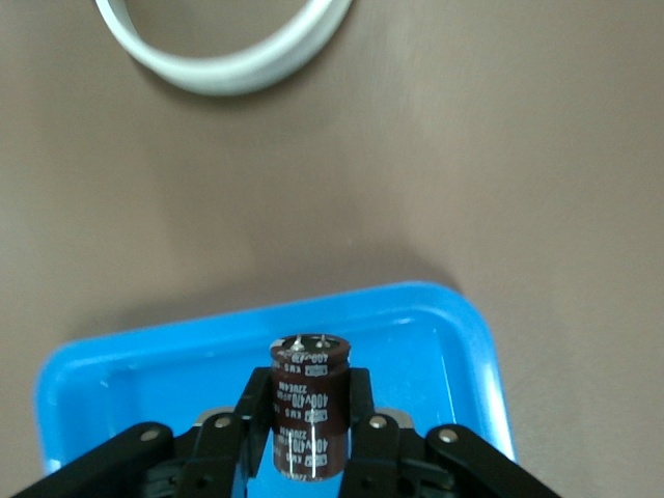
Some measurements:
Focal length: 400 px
1. Looking at this photo, is the surface at (551,384) or the blue tray near (126,372) farther from where the picture was taken? Answer in a sentence.
For the surface at (551,384) versus the blue tray near (126,372), the deeper object is the blue tray near (126,372).
2. Looking at this photo, is the brown cylindrical capacitor near (307,379) or the surface at (445,315) farther from where the picture was taken? Answer in a sentence.
For the brown cylindrical capacitor near (307,379) versus the surface at (445,315), the deeper object is the surface at (445,315).
3. Looking at this photo, is the surface at (129,400) or the surface at (406,458) farther from where the picture was taken? Answer in a sentence.
For the surface at (129,400) versus the surface at (406,458), the deeper object is the surface at (129,400).
4. Please give distance of the surface at (406,458) from the brown cylindrical capacitor near (307,379). Answer in a sentence.
The brown cylindrical capacitor near (307,379) lies at a distance from the surface at (406,458) of about 0.043 metres.
5. Distance between the blue tray near (126,372) and the surface at (255,241) please
Answer in a sentence.
The distance of the blue tray near (126,372) from the surface at (255,241) is about 0.118 metres.
6. At what distance from the camera does the surface at (255,241) appear? Answer in a sentence.
In this image, the depth of the surface at (255,241) is roughly 0.240 metres.
7. Estimate how far from the lens the surface at (85,86) is. Answer in a sentence.
The camera sees the surface at (85,86) at a depth of 0.261 metres.
8. From the viewpoint of this shot, is the surface at (27,116) under 0.1 metres away?
No.
